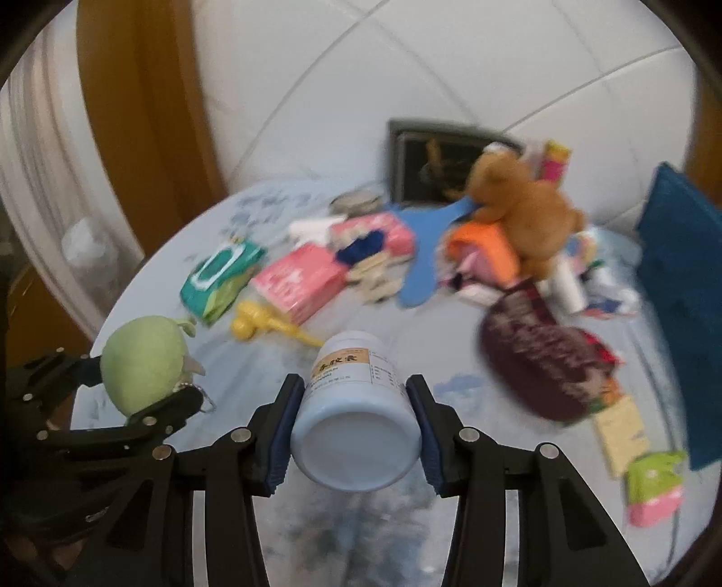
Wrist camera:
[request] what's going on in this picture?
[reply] a black gripper is holding a white labelled bottle above a pale table scattered with a brown plush toy, soft packs and other odds and ends, while another gripper on the left has a green plush toy.
[request] For the spot at pixel 466,91 and the spot at pixel 158,160, whose distance to the camera is larger?
[reply] the spot at pixel 158,160
[request] From where this photo was taken, how far away is the white plastic pill bottle at 357,416? Round it.
[reply] around 0.08 m
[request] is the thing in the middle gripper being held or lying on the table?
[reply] held between the jaws
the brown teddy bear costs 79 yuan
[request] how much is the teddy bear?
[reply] 79 yuan
[request] Camera-to-spot at pixel 341,185 range? Round it.
[reply] around 0.65 m
[request] what depth is the spot at pixel 137,384 at
Round it.
[reply] around 0.11 m
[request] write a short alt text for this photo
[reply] a black robot gripper holds a white bottle over a cluttered table.
